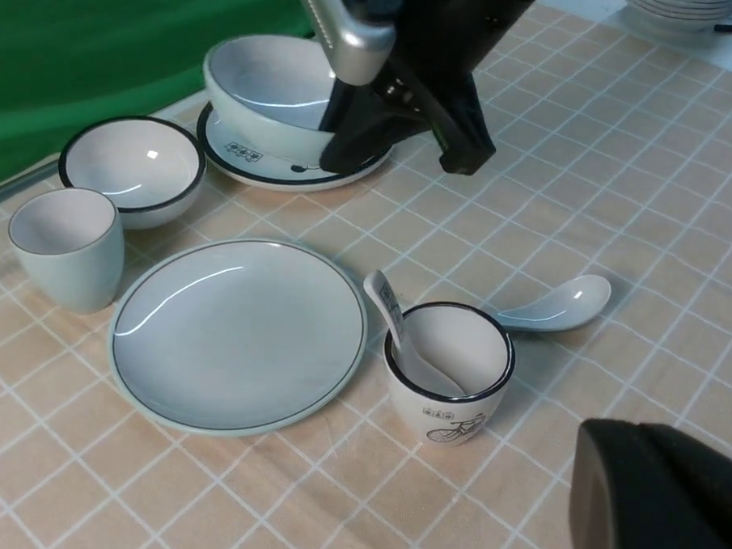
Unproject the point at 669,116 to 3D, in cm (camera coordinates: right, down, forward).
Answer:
(31.3, -16.4, 76.3)

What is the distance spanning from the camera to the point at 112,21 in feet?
2.188

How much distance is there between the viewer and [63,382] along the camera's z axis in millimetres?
500

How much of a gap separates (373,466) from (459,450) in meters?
0.057

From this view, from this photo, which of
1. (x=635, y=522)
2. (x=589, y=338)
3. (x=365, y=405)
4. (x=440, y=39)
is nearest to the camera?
(x=635, y=522)

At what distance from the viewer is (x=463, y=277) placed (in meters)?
0.586

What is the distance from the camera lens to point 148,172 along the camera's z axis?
619 millimetres

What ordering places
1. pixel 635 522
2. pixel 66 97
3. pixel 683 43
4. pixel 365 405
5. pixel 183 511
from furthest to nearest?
1. pixel 683 43
2. pixel 66 97
3. pixel 365 405
4. pixel 183 511
5. pixel 635 522

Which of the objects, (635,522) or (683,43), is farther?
(683,43)

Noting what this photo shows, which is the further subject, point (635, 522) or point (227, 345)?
point (227, 345)

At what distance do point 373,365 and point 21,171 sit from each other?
0.377 meters

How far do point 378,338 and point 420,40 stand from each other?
0.247 m

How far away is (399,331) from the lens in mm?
437

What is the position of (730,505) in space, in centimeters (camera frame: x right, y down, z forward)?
(4.5, 2.8, 9.0)

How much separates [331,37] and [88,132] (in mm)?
365

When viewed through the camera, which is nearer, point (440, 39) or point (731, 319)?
point (440, 39)

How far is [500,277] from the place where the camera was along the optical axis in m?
0.587

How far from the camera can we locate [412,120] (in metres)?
0.381

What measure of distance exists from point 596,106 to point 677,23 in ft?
0.648

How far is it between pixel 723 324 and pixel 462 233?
213 millimetres

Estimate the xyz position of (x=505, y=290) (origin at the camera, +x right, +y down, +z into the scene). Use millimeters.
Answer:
(110, 13, 577)

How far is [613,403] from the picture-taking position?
1.654ft

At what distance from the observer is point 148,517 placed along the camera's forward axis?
433mm
